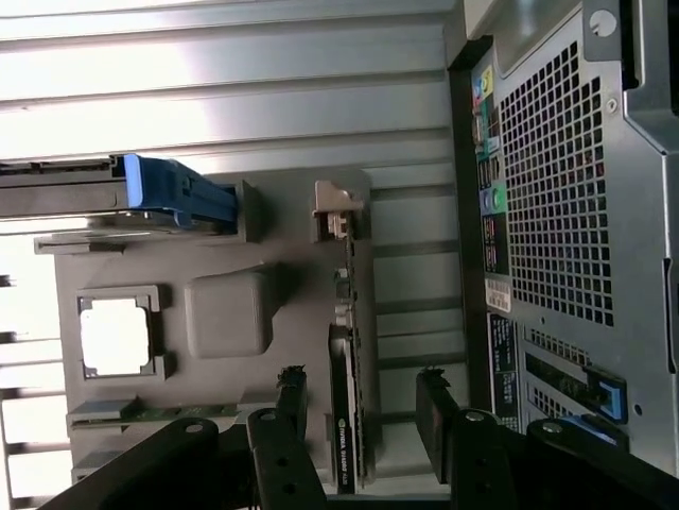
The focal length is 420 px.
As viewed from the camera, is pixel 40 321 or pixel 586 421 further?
pixel 40 321

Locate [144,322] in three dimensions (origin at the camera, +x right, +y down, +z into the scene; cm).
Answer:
(-12.7, 4.1, 27.2)

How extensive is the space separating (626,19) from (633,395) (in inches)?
5.05

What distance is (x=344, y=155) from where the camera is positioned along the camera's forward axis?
0.951 ft

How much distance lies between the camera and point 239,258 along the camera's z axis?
0.942 ft

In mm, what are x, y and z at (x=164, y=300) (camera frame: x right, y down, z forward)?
(-119, 27, 286)

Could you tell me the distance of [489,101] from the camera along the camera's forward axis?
247mm

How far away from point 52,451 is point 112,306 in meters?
0.125

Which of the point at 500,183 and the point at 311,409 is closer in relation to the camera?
the point at 500,183

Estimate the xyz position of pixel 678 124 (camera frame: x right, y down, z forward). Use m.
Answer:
(0.110, -0.044, 0.134)

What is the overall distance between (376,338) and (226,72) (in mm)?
211

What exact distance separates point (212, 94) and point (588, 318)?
262mm

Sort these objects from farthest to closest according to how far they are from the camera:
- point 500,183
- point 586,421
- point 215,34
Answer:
point 215,34
point 500,183
point 586,421

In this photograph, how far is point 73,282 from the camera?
28.3cm

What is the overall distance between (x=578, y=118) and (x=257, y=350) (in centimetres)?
15.5

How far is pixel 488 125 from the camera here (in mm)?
251

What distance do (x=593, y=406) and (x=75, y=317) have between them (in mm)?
306

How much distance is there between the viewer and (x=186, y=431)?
0.317ft

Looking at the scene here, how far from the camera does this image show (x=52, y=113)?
287 mm

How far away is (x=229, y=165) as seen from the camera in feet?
0.949

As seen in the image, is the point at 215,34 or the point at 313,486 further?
the point at 215,34

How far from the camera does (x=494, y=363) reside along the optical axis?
28.1cm

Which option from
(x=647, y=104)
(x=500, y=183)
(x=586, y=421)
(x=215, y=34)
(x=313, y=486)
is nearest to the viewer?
(x=313, y=486)
